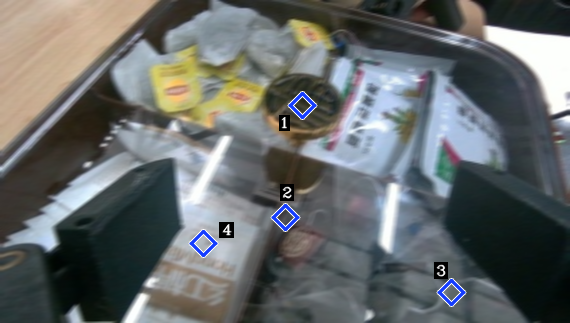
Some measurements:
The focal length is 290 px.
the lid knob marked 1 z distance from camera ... 0.117 m.
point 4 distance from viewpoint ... 0.144 m.
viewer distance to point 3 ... 0.127 m.
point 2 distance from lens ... 0.148 m.
